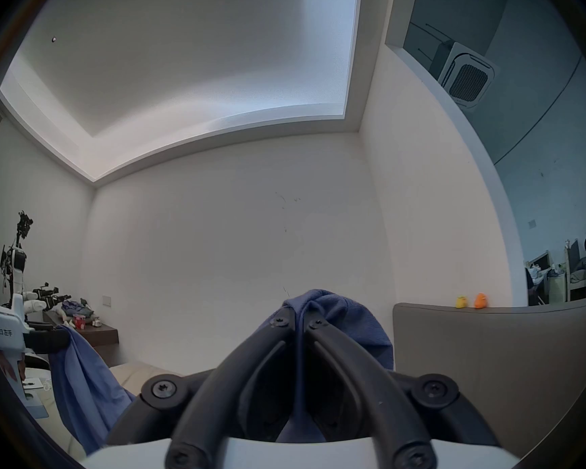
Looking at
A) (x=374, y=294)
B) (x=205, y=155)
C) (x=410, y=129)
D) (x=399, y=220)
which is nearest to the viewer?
(x=410, y=129)

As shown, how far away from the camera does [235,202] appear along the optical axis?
1.350m

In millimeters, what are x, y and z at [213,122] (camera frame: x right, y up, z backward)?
(-744, 1024, -1482)

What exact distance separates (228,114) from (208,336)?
1931mm

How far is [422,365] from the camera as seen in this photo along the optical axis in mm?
582

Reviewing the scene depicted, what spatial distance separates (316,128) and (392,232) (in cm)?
100.3

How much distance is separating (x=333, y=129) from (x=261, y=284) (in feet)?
4.290

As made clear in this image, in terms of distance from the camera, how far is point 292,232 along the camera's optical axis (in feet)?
4.071

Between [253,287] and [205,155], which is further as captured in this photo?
[205,155]

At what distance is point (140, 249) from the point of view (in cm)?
131.7

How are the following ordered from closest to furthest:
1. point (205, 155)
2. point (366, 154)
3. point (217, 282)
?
point (217, 282) < point (366, 154) < point (205, 155)

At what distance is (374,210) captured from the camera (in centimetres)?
122.5

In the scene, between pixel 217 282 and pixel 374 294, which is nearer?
pixel 374 294

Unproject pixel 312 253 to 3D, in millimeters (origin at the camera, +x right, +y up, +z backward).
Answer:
(122, -122, -1188)

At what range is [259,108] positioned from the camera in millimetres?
1578

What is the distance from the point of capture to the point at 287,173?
4.517 feet

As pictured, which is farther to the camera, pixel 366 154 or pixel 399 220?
pixel 366 154

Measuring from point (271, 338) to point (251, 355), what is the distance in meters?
0.014

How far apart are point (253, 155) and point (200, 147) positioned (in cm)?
53.1

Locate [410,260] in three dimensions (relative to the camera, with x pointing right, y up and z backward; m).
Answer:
(0.608, -0.136, -0.867)

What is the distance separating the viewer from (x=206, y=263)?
1.236 meters

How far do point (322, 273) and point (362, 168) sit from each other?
834 millimetres

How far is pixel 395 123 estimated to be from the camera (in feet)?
2.665
